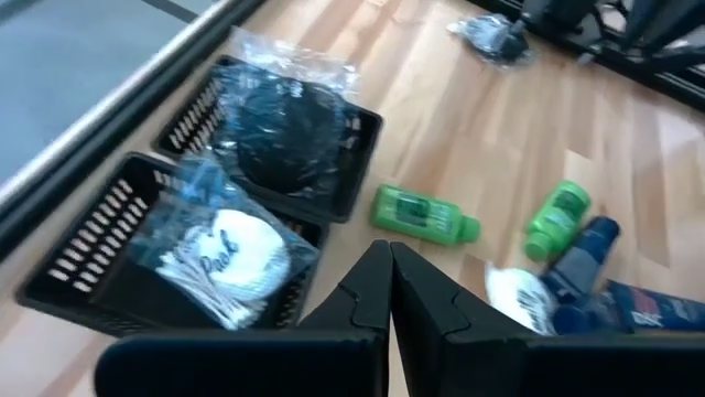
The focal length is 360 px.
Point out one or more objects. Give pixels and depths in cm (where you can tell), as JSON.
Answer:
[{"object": "white packet", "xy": [225, 253], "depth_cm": 24.3}, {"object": "clear bag", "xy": [284, 125]}]

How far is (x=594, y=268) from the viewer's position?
0.33 meters

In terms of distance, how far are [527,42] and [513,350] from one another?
0.57 m

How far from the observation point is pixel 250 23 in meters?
0.41

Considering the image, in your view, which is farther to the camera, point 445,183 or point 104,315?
point 445,183

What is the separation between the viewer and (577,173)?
1.361ft

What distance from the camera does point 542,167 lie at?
40.7 centimetres

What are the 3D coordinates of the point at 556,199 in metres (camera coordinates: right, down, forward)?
(0.204, -0.002, 0.357)

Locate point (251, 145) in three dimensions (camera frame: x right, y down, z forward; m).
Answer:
(-0.085, -0.047, 0.296)

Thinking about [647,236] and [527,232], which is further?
[647,236]

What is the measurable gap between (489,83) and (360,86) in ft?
0.58

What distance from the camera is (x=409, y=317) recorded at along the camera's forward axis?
0.257ft

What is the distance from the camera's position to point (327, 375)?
0.114 ft

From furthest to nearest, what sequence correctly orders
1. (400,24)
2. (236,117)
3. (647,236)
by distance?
(400,24)
(647,236)
(236,117)

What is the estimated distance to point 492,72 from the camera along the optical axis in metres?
0.47

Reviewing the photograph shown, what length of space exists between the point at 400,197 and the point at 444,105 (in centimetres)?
16.5

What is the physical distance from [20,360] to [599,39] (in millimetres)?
723

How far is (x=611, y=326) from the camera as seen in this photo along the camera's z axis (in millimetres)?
315
